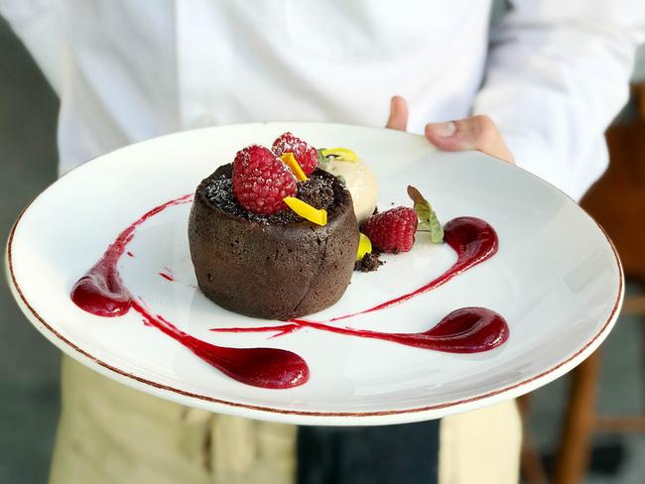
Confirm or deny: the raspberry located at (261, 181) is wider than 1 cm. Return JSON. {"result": true}
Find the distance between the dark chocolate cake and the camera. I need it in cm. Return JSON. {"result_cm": 47.2}
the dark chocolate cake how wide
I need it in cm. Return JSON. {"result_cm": 6.5}
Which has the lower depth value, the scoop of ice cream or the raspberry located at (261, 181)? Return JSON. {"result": "raspberry"}
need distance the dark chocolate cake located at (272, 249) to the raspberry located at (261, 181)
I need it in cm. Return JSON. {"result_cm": 2.7}
